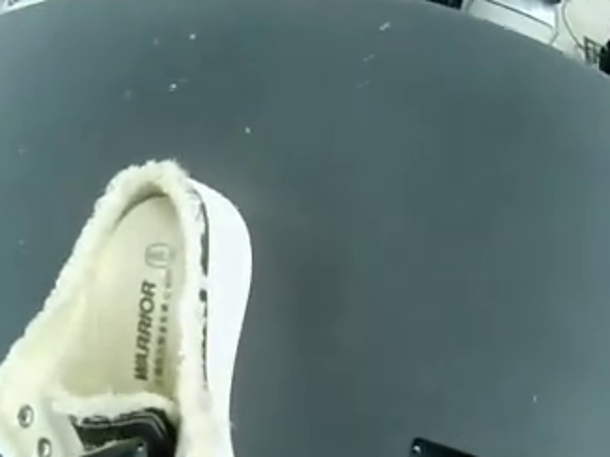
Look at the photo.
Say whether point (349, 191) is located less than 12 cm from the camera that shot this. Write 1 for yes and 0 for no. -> 0
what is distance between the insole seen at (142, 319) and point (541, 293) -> About 20.7 cm
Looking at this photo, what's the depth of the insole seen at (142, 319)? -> About 18.1 cm
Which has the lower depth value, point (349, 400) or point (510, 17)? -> Point (349, 400)
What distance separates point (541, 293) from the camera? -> About 18.0 cm
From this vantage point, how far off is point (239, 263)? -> About 19.1 cm
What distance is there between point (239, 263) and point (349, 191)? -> About 6.7 cm
